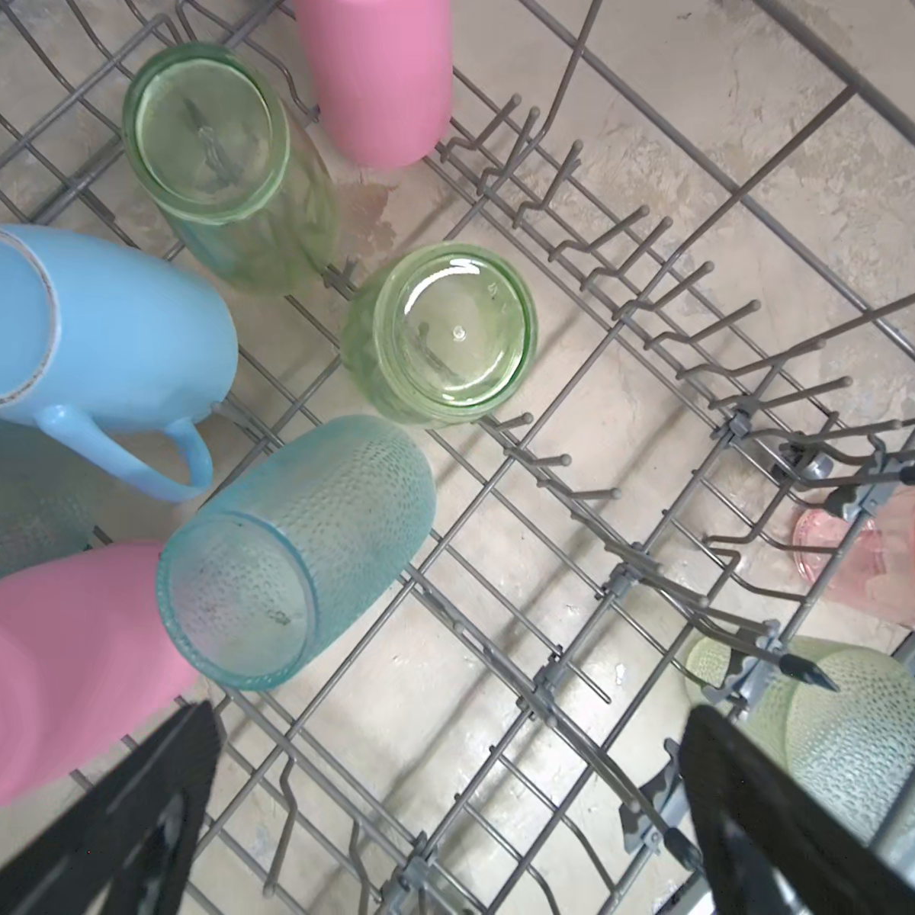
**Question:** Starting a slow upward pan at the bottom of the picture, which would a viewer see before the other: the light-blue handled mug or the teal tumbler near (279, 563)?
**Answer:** the teal tumbler

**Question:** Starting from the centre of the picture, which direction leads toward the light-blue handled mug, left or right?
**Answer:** left

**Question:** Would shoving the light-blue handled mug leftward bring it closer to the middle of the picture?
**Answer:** no

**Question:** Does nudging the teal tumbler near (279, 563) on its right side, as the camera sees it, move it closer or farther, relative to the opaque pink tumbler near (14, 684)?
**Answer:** closer

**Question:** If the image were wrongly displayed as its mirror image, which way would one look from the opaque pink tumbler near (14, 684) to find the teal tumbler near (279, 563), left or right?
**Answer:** left

